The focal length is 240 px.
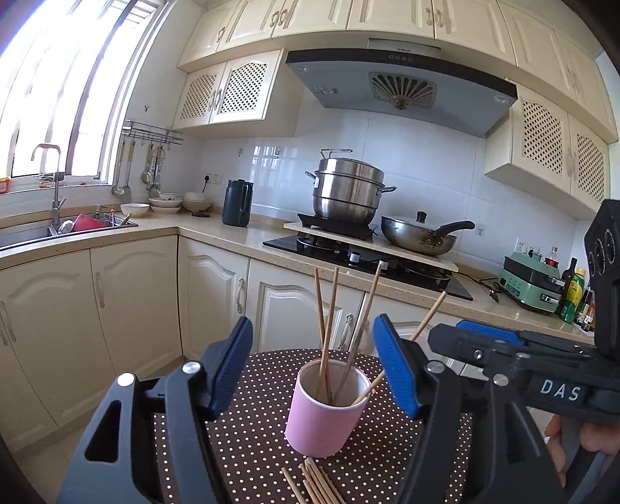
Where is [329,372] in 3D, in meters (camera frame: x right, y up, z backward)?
(0.020, -0.132, -0.257)

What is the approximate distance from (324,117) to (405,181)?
1.918 ft

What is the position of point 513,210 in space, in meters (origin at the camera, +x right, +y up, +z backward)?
(1.073, 0.261, -0.913)

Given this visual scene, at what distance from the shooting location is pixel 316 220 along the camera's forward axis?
2.895ft

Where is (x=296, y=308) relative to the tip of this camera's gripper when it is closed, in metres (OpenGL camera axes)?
(-0.051, -0.129, -0.658)

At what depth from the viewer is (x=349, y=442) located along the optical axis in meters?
0.249

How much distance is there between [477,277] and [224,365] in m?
1.299

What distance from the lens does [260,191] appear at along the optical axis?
144.4cm

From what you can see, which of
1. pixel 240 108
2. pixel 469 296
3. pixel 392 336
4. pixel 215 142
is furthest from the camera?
pixel 215 142

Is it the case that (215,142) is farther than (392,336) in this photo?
Yes

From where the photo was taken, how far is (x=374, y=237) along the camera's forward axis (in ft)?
3.282

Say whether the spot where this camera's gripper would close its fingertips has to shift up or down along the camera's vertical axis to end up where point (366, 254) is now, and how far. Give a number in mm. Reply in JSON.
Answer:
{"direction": "up", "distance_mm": 52}

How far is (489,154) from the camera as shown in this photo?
857mm

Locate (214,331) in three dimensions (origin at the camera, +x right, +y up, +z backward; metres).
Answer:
(-0.440, -0.325, -0.975)

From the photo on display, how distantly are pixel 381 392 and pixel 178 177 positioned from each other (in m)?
1.694

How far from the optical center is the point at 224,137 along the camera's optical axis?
4.626 ft

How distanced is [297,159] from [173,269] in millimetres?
902

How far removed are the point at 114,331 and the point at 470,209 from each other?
172.5cm

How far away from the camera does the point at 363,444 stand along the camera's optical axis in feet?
0.809

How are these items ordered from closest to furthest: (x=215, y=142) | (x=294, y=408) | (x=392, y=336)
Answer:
(x=392, y=336) → (x=294, y=408) → (x=215, y=142)

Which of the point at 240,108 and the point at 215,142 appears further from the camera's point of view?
the point at 215,142

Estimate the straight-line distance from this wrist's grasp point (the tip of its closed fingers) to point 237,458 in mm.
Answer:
228

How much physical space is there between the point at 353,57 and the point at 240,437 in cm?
106.2

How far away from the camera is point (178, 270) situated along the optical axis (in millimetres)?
975

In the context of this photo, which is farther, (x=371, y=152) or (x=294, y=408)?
(x=371, y=152)

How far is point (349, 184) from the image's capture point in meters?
0.857

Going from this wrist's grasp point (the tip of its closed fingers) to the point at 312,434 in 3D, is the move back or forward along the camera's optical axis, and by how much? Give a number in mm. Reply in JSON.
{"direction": "forward", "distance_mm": 78}
